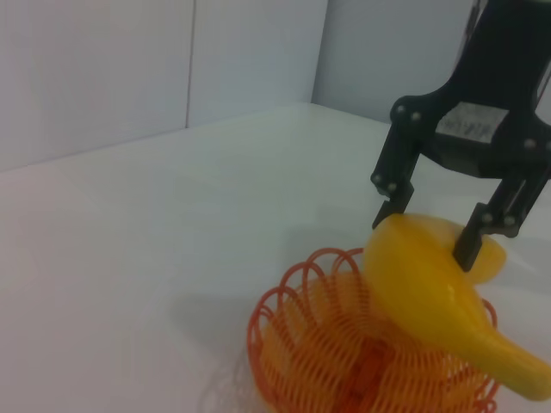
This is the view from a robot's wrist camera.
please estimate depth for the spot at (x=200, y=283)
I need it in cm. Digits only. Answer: 41.6
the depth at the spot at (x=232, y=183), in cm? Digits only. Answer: 60.6
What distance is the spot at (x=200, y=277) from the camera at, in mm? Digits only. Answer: 424
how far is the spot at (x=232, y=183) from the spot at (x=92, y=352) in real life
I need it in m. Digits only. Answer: 0.306
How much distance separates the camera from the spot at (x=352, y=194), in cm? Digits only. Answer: 62.7
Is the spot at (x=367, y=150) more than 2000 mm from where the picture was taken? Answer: no
